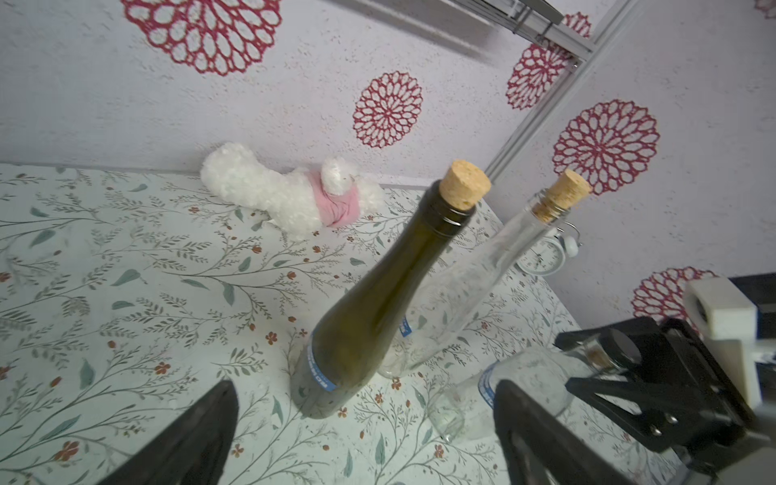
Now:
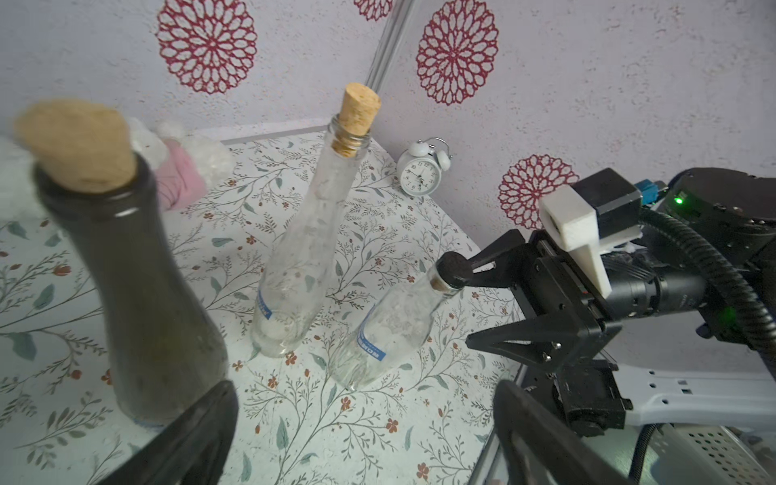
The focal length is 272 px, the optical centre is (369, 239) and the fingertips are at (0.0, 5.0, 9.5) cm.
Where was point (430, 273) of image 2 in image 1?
[589, 345]
